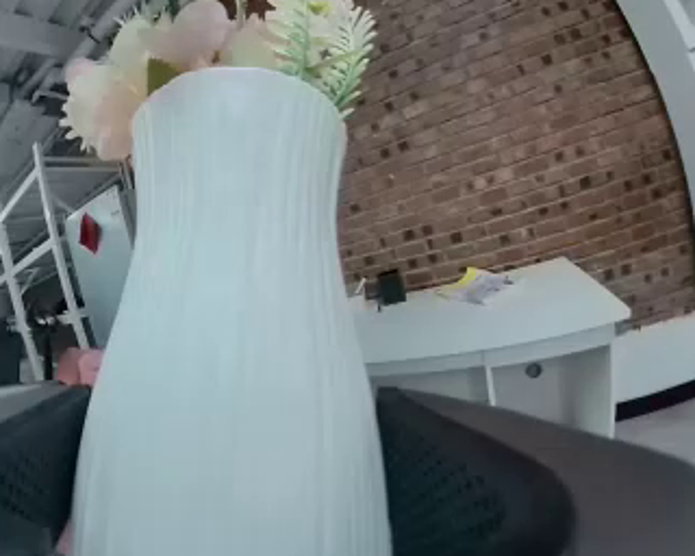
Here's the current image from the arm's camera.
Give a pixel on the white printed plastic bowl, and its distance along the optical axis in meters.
I'd need a view that shows the white printed plastic bowl, and this one doesn't.
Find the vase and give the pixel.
column 233, row 405
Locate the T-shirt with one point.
I'd need a view that shows the T-shirt, and this one doesn't.
